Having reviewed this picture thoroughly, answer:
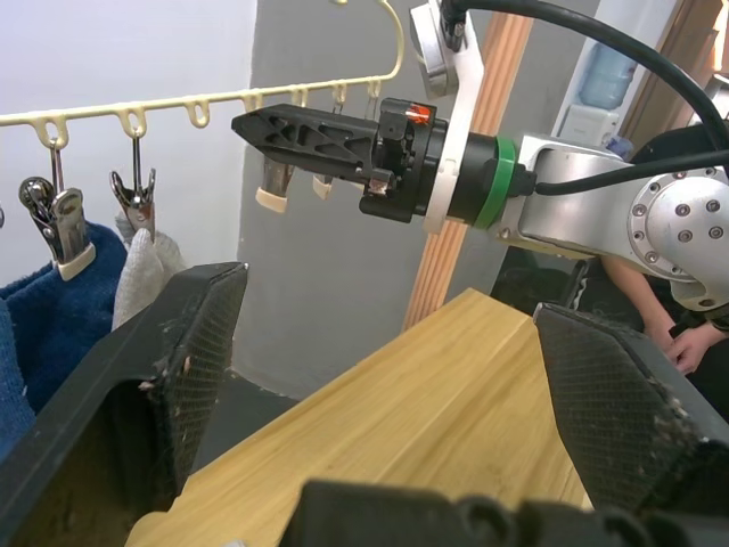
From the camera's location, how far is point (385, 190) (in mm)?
225

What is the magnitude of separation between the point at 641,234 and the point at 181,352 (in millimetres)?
223

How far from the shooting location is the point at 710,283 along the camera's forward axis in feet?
0.69

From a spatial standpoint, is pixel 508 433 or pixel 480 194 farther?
pixel 508 433

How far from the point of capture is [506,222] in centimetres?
23.4

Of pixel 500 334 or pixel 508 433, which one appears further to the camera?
pixel 500 334

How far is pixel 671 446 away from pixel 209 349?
7.2 centimetres

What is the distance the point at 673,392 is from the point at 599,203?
17.7 centimetres

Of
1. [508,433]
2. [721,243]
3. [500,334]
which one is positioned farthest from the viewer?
[500,334]

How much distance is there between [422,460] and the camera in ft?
1.26

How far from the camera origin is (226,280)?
8.7 cm

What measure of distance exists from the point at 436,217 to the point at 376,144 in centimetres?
4.9

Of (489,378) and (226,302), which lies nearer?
(226,302)

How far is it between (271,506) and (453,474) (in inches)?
5.90

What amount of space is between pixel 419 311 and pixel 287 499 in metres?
0.34

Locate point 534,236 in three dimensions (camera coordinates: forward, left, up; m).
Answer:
(0.234, -0.090, 0.021)

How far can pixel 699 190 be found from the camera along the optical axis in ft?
0.65

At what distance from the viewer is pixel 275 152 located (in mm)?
231

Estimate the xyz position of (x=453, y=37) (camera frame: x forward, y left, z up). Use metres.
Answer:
(0.200, -0.041, 0.108)

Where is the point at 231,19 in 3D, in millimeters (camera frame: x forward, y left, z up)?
(907, 265, 526)

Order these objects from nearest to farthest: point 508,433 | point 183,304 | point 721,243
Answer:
point 183,304, point 721,243, point 508,433

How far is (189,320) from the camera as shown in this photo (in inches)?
2.77

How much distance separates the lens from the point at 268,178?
0.810 feet
